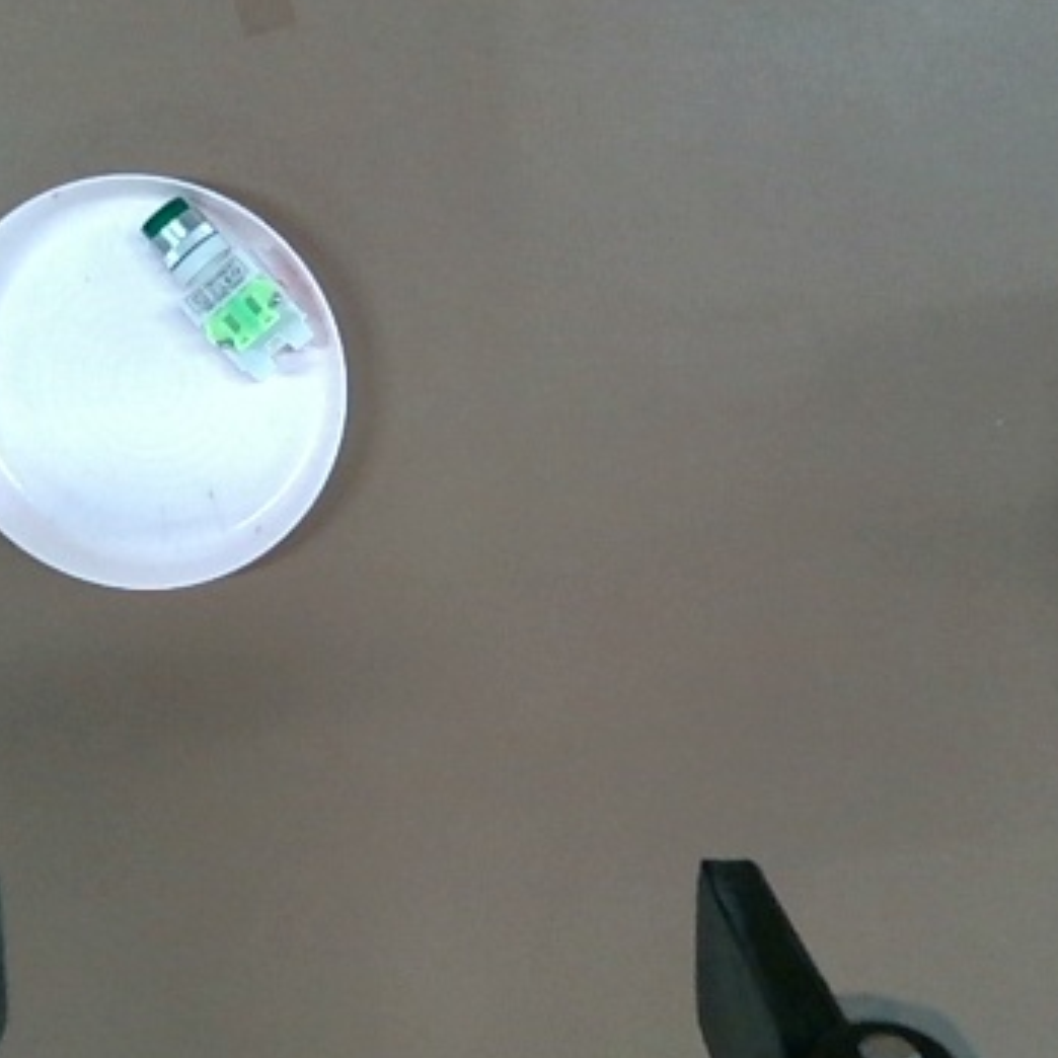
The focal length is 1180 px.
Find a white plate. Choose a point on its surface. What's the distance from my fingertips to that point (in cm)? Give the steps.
Where the fingertips would meet: pixel (358, 890), depth ≈ 16.4 cm
White plate: pixel (101, 433), depth ≈ 54.2 cm
Ahead = object depth - fingertip depth = 54.2 - 16.4 = 37.8 cm
Right of the fingertips ≈ -14.2 cm
Down from the fingertips ≈ -6.8 cm
Distance = √(ahead² + right² + down²) = √(37.8² + (-14.2)² + (-6.8)²) = 40.9 cm
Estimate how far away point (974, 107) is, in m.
0.51
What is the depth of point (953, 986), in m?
0.58
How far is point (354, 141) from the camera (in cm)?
51.9
